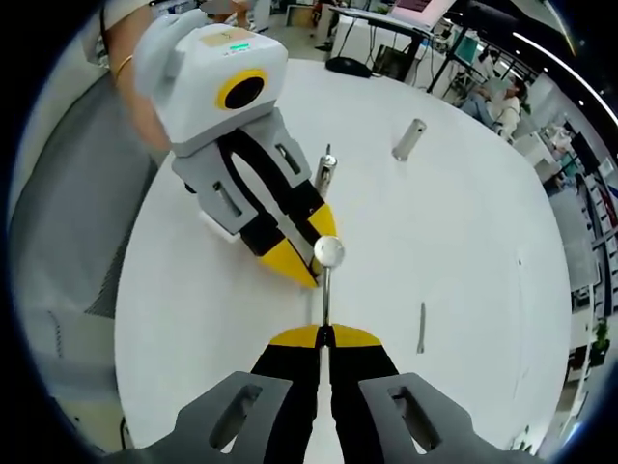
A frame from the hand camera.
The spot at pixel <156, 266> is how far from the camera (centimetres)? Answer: Approx. 15.1cm
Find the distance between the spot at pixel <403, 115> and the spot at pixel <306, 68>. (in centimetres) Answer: Approx. 24.0cm
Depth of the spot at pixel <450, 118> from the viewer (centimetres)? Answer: Approx. 37.7cm
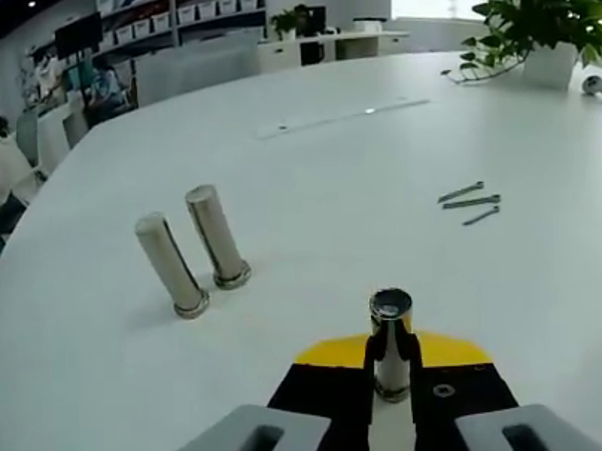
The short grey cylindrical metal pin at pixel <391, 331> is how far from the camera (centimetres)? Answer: Approx. 9.8cm
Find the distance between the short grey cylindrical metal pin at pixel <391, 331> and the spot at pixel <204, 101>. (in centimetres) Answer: Approx. 74.7cm
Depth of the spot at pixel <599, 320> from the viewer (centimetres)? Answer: Approx. 11.4cm
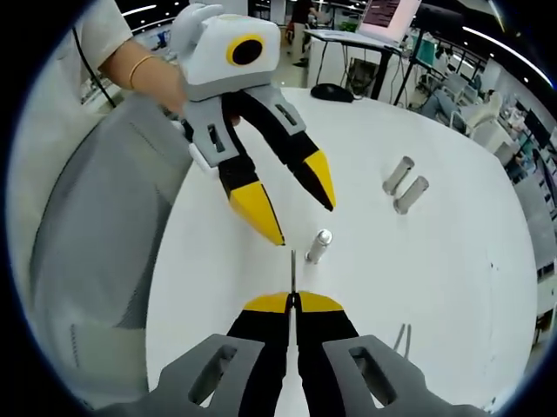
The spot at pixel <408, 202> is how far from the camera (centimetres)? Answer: Approx. 21.2cm
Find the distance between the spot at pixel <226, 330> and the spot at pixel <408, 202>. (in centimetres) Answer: Approx. 27.1cm
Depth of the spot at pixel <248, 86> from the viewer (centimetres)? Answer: Approx. 12.6cm
